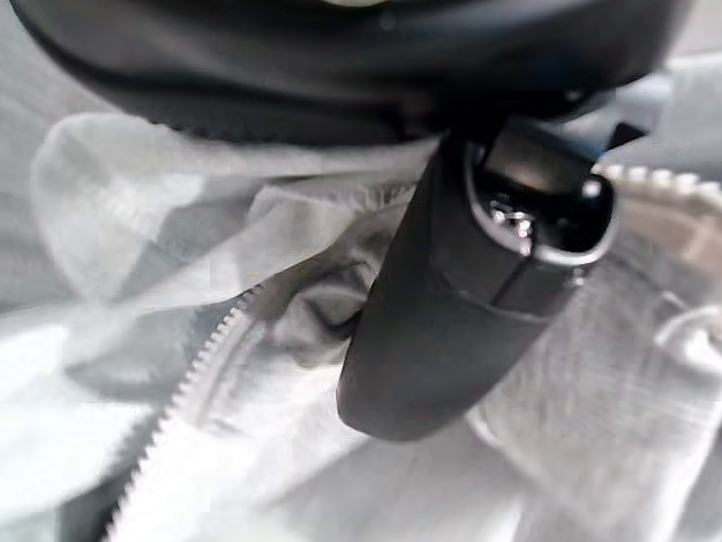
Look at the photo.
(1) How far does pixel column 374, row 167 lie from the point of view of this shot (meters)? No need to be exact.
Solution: Roughly 0.09 meters from the viewpoint.
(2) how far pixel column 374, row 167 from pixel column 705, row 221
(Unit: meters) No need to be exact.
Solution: About 0.09 meters.
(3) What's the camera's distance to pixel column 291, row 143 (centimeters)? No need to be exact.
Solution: Depth: 9 centimeters.
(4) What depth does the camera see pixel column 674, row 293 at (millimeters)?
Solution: Depth: 102 millimeters.
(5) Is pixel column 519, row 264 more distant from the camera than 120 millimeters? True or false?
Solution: false
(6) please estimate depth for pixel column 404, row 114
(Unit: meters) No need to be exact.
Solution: Approximately 0.07 meters.
